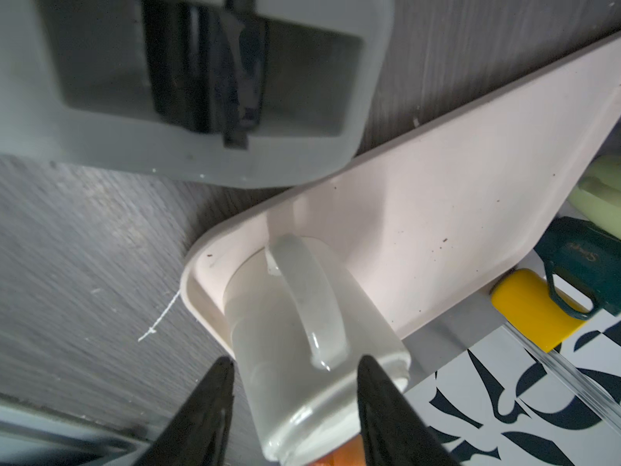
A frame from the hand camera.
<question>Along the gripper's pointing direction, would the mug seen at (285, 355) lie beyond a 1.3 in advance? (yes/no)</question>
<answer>no</answer>
